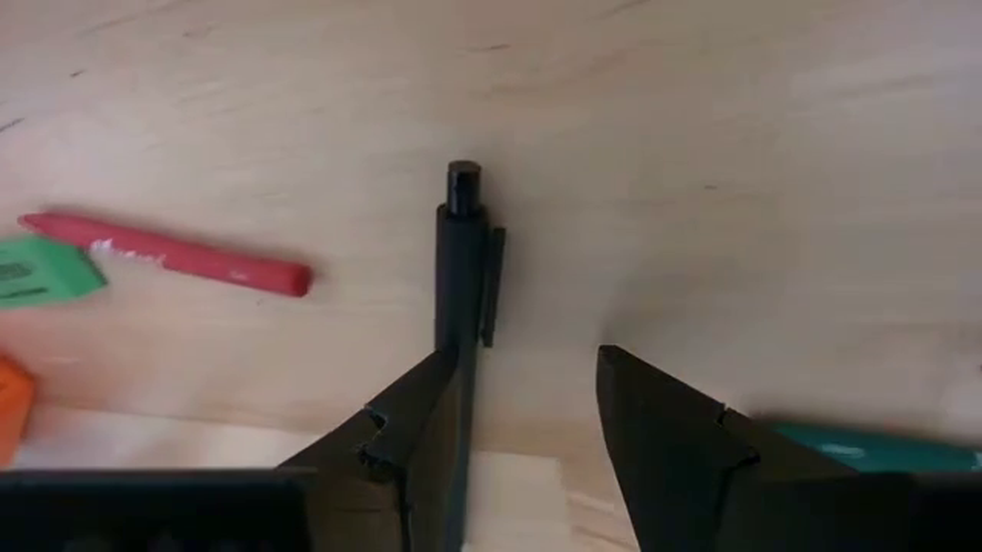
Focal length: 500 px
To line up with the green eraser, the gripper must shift left.
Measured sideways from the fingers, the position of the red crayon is 0.092 metres to the left.
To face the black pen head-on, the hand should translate 0.017 metres to the left and 0.016 metres up.
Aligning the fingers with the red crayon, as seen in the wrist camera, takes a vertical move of 0.017 metres up.
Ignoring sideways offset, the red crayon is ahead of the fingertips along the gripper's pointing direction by 0.025 metres.
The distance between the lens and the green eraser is 0.149 metres.
